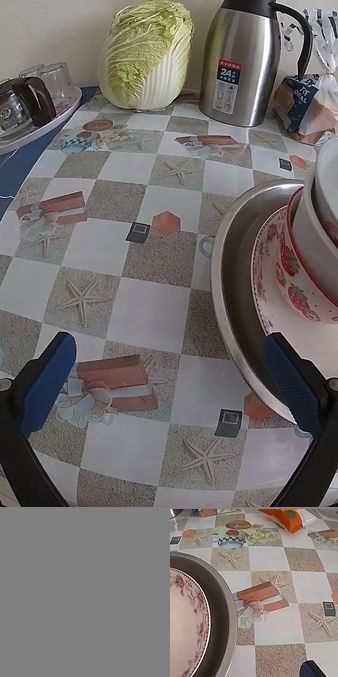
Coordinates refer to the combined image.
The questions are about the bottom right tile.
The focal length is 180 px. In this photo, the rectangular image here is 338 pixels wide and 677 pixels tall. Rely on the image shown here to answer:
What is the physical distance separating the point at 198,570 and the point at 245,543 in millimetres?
144

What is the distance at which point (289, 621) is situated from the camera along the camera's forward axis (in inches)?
9.30

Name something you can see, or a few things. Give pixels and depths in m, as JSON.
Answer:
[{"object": "steel basin", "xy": [221, 613], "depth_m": 0.172}, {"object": "pink floral plate", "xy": [181, 633], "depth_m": 0.184}]

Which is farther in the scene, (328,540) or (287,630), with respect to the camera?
(328,540)

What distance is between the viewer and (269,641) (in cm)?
21.8

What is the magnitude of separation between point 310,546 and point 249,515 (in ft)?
0.514

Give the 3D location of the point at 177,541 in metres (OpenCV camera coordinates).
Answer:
(-0.150, -0.108, 0.322)

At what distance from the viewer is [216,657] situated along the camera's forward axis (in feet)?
0.479

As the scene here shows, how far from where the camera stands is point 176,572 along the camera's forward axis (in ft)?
0.666

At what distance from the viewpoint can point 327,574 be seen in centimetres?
29.2

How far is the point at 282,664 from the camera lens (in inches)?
7.97

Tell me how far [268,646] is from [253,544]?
0.190 metres

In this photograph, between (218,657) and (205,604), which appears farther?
(205,604)

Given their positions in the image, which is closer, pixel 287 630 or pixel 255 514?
pixel 287 630

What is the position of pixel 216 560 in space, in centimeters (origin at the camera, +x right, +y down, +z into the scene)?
(-6.3, -5.7, 29.5)

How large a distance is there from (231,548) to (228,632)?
195 mm

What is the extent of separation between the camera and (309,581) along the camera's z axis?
27.9 cm

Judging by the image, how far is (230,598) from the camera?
18.0 cm
